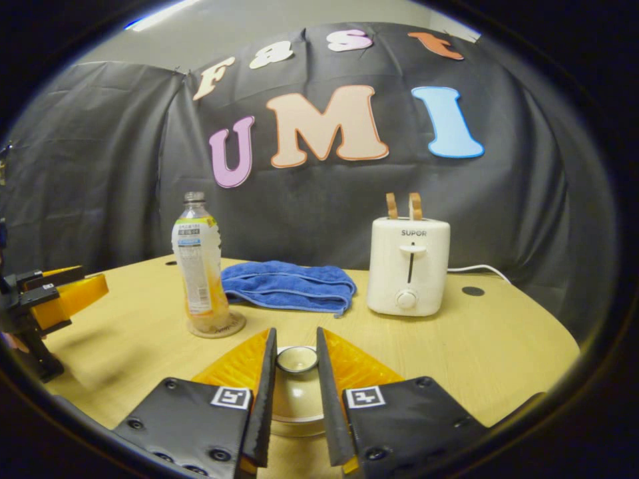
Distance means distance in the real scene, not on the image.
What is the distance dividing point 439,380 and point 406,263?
0.216 metres

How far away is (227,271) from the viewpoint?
459 millimetres

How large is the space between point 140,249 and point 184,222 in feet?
3.086

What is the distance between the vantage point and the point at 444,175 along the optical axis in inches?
21.25

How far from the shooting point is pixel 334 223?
26.75 inches

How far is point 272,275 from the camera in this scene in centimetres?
45.0

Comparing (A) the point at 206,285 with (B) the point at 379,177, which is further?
(B) the point at 379,177

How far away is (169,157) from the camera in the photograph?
0.836 m

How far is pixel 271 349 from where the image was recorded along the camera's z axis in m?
0.110

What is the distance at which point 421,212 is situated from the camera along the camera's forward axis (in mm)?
409

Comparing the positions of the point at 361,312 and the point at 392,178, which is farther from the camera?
the point at 392,178

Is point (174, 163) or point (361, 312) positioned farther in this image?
point (174, 163)

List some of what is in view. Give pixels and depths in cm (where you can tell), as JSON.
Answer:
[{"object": "teacup lid", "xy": [297, 360], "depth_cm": 11.7}, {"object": "wooden table", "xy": [472, 352]}, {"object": "white toaster", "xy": [409, 266], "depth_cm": 33.3}, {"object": "round coaster", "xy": [233, 324], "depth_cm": 29.0}, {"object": "folded blue towel", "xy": [289, 286], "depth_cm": 41.2}]

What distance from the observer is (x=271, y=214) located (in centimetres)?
73.3

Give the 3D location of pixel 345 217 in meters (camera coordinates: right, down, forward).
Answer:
(0.083, -0.079, 0.665)

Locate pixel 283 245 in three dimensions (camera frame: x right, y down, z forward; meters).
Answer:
(-0.128, 0.025, 0.745)

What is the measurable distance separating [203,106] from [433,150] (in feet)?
3.385

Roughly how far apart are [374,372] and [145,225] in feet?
3.941
